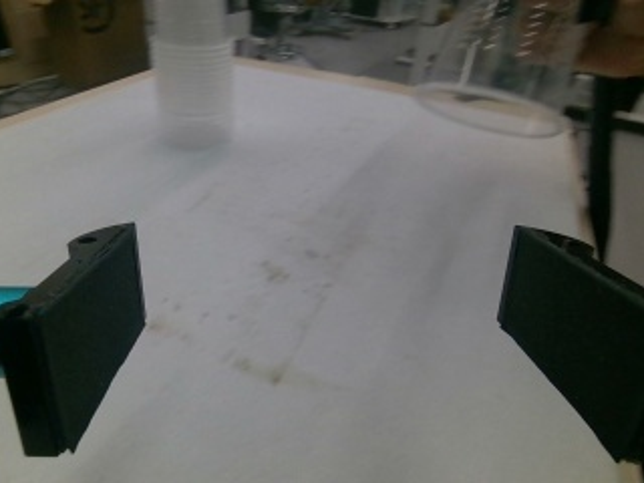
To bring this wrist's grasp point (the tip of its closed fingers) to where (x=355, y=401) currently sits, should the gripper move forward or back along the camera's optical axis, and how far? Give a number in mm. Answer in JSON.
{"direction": "forward", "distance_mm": 85}

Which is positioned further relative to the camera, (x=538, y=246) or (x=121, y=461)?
(x=121, y=461)

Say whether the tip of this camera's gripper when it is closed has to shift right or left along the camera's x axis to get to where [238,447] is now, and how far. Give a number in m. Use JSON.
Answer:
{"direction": "left", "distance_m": 0.033}

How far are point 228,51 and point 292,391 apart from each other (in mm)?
299

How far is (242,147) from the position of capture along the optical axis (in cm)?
40.9

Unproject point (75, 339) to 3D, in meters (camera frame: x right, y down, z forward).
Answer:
(-0.041, 0.016, 0.069)

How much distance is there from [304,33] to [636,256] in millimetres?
2879

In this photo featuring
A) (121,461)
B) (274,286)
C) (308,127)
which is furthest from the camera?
(308,127)

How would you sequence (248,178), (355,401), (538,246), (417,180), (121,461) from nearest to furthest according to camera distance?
(538,246) → (121,461) → (355,401) → (248,178) → (417,180)

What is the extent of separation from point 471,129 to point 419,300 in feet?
1.05

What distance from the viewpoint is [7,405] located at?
6.85 inches

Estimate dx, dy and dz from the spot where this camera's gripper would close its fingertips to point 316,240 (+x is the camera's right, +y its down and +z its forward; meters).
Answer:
(-0.003, -0.008, 0.183)

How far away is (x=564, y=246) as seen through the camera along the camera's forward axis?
0.296 feet

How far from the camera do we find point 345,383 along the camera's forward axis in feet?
0.68

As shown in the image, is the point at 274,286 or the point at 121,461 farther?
the point at 274,286

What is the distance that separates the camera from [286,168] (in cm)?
38.4

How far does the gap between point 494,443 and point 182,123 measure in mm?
333

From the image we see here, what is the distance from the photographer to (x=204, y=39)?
1.144 ft

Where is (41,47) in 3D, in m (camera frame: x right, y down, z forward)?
(-1.428, -0.991, 2.087)

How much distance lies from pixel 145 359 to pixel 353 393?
0.326ft

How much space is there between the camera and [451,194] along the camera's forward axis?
377mm

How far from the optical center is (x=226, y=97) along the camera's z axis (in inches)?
15.33

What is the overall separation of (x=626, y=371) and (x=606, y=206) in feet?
1.21

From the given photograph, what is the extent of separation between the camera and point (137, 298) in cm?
9.5

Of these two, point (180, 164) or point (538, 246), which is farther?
point (180, 164)

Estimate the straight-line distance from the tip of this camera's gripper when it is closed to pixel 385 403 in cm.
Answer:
11.3

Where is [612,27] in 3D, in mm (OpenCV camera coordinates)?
(165, -123, 265)
